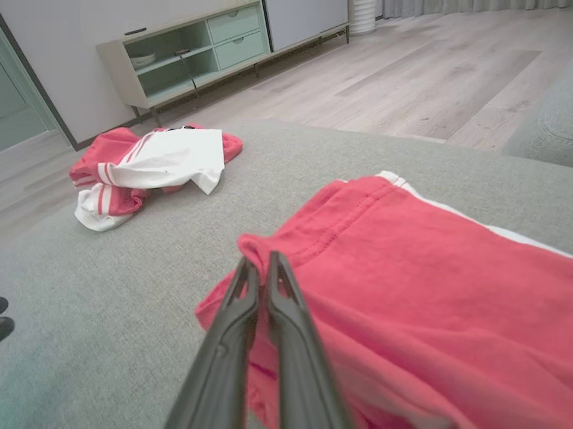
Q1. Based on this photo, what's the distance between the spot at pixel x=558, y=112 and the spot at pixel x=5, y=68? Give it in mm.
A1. 3274 mm

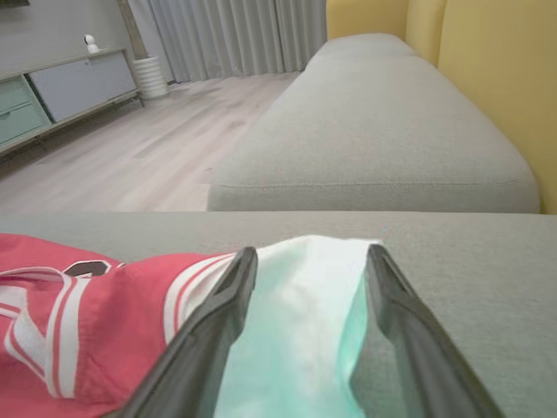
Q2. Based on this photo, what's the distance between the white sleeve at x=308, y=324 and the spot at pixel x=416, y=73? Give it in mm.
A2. 968 mm

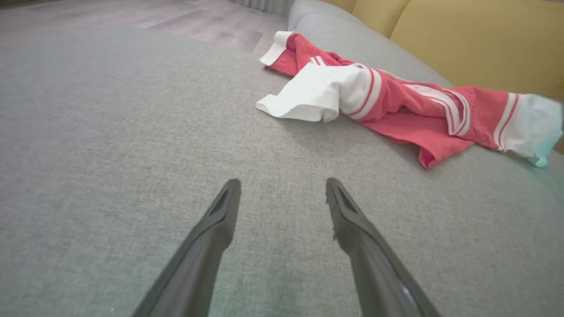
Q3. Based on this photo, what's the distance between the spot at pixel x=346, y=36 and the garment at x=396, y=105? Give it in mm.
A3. 738 mm

